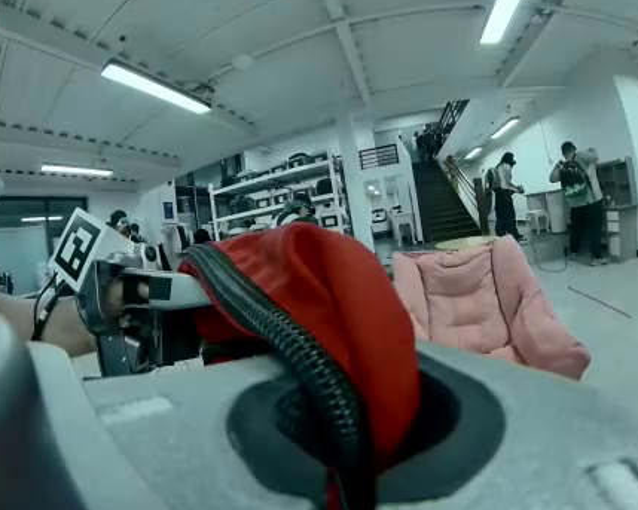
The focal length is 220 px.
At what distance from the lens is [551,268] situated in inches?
82.44

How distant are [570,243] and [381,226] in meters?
3.843

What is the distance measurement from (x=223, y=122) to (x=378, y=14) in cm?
248.2

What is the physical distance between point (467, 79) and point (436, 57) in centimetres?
83.3

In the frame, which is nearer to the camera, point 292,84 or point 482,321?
point 482,321

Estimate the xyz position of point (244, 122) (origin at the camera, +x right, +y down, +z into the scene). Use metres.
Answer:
(-1.277, -2.063, 3.268)

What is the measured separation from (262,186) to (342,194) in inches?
46.83

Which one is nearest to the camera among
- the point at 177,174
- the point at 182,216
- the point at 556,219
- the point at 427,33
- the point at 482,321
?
the point at 482,321

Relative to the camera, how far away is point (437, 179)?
4577 millimetres

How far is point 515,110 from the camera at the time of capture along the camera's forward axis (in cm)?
291.0

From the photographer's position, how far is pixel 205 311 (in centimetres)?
17.6

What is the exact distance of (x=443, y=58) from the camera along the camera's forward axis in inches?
73.98

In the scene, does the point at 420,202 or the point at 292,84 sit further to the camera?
the point at 420,202

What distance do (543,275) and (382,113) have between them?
3245 mm

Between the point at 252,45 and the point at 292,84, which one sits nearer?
the point at 252,45

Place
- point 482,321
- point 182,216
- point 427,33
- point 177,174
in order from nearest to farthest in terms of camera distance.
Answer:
point 482,321
point 427,33
point 177,174
point 182,216

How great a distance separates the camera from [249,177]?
3.193 metres

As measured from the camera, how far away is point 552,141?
2315mm

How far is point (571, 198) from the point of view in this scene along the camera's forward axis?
68.96 inches

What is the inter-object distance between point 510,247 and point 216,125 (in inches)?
158.45

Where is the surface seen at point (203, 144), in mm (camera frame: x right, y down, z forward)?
(-2208, -1924, 3764)

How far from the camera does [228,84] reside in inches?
89.79

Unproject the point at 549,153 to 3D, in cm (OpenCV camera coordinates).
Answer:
(413.8, -176.9, 248.5)
